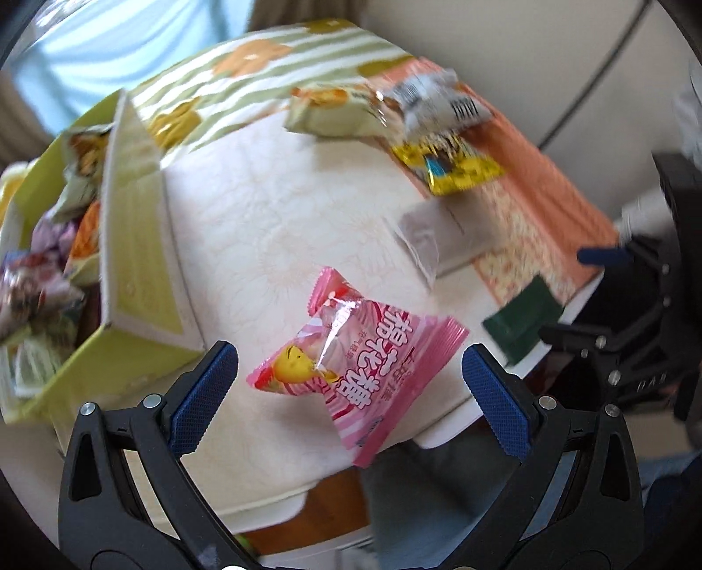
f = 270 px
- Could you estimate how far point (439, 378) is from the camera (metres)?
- The depth is 0.214 m.
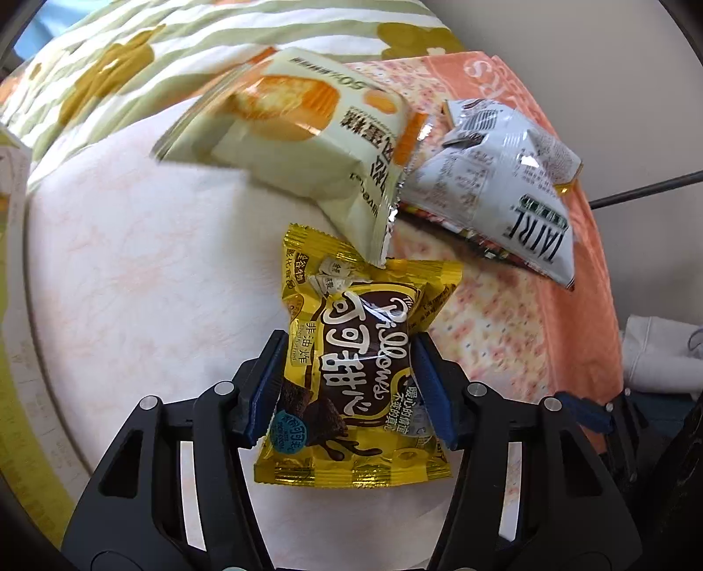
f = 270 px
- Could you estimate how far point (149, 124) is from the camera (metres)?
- The depth is 0.133 m.
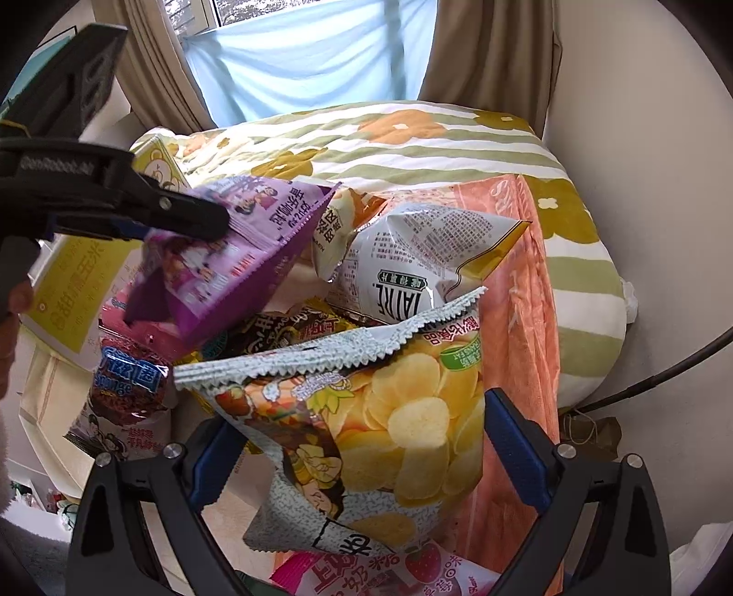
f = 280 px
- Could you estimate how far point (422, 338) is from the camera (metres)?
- The depth is 0.099 m.
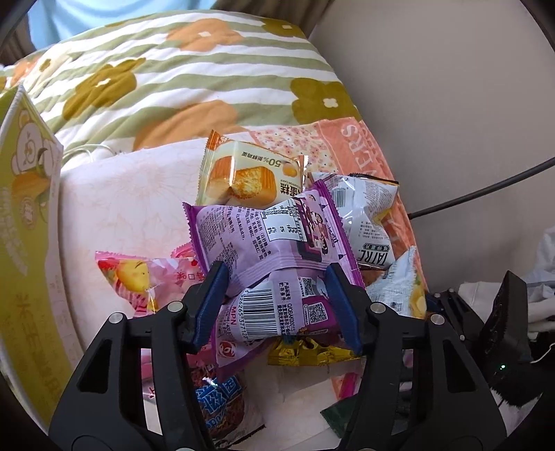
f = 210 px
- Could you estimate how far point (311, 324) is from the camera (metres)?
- The depth is 0.111 m.
